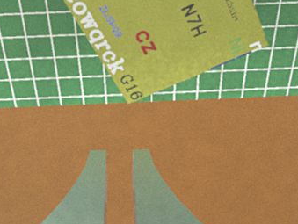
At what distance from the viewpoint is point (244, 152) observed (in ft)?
4.972

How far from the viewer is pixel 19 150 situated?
144.5 centimetres

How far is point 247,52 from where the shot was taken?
0.239m

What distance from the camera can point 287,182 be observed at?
1.623 m

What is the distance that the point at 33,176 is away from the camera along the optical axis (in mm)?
1524

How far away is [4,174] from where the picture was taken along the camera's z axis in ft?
4.946

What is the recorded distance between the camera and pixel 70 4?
21.4 cm
